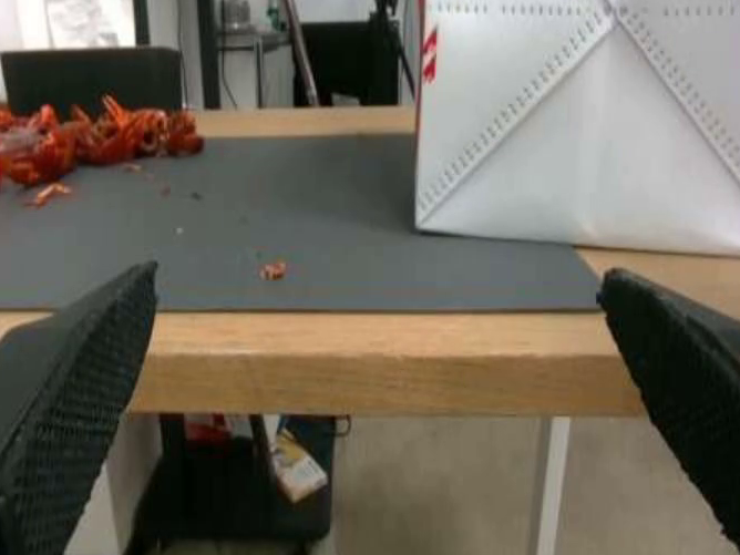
In camera coordinates, the surface at (267, 441) has a depth of one hundred twenty-eight centimetres.
The 3D distance between the surface at (660, 45) and the surface at (351, 429) comes to one hundred thirty-seven centimetres.
The surface at (245, 183) has a depth from the camera of forty-three centimetres.
In camera coordinates, the surface at (114, 358) has a depth of ten centimetres.
Between the surface at (183, 166) and the surface at (670, 525), the more distant from the lens is the surface at (670, 525).
The scene depth at the surface at (660, 45) is twenty-eight centimetres.
The distance between the camera and the surface at (351, 429) comes out to one hundred fifty-seven centimetres.
